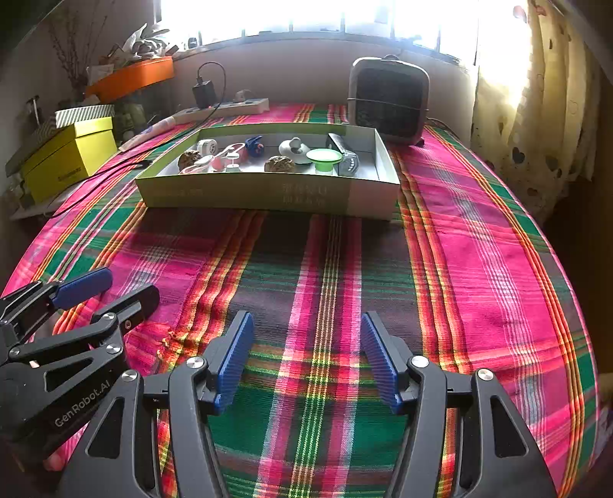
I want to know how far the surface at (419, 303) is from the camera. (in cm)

The camera is 13.2 centimeters from the surface at (419, 303).

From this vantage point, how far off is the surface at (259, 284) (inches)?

That's 5.7 inches.

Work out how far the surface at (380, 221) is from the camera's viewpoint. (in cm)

Somewhere near 18.4 centimeters.

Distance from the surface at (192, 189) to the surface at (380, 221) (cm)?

About 16.1 centimeters.

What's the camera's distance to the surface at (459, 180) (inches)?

About 9.8 inches.

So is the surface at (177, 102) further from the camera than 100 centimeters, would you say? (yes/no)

No

